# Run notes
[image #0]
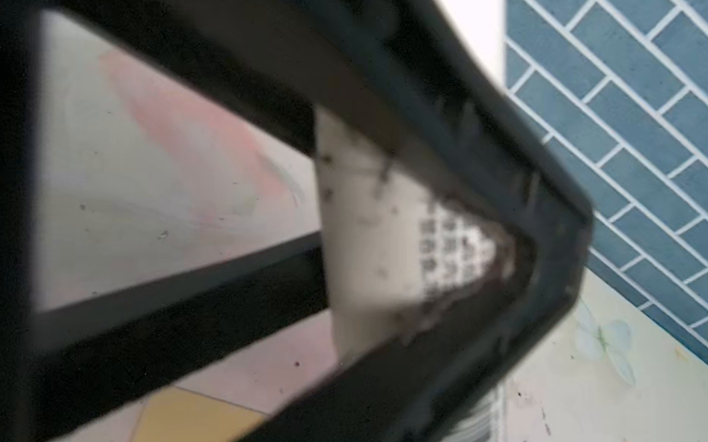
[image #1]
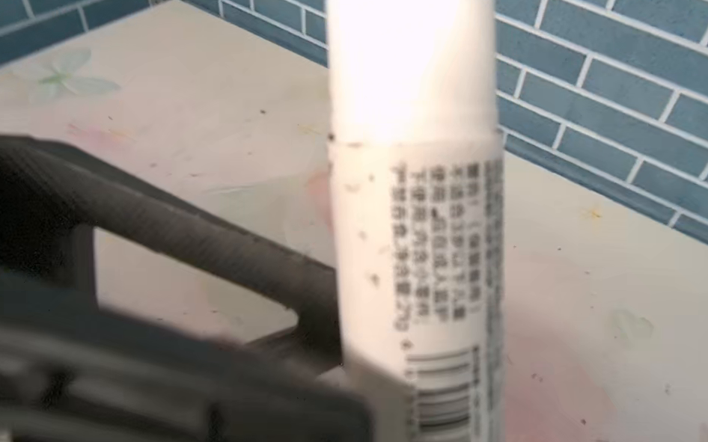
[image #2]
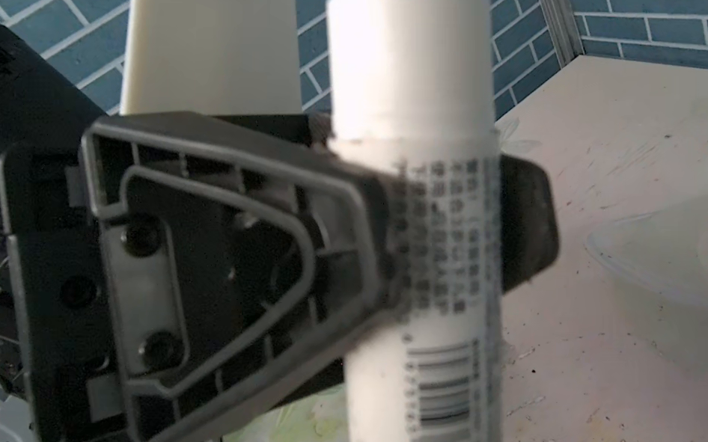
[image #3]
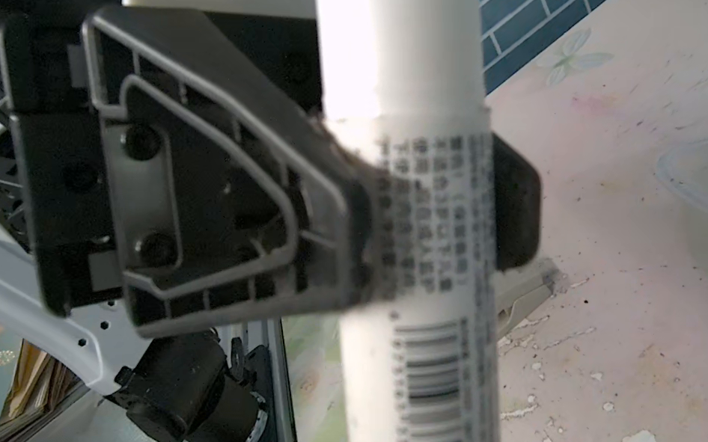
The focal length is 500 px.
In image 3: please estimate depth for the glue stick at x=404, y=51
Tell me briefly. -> The camera is 65 millimeters from the glue stick at x=404, y=51.
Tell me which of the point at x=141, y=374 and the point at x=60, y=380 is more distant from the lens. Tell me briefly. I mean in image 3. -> The point at x=60, y=380 lies farther out.
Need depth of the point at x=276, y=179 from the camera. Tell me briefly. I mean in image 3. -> Roughly 75 millimeters.
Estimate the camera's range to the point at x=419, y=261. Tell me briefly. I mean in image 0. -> 57 millimeters, roughly.
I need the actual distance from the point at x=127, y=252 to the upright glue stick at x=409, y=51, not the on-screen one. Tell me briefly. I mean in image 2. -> Looks like 73 millimeters.
